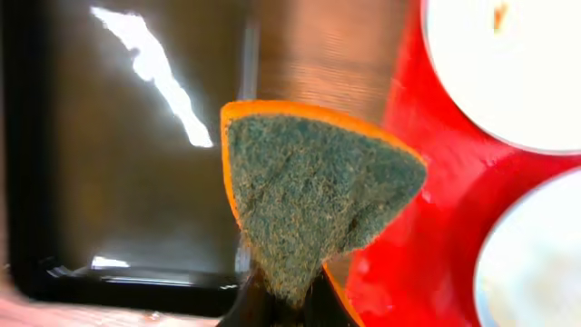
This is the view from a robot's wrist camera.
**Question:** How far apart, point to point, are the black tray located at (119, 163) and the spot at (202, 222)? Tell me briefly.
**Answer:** Estimated: 8.5 centimetres.

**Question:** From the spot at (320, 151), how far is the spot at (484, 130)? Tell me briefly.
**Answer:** About 19.6 centimetres, straight-line.

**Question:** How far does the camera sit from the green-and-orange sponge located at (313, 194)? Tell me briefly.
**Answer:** Roughly 7.5 centimetres.

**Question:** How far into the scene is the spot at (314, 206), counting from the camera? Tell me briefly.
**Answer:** 7.4 centimetres from the camera.

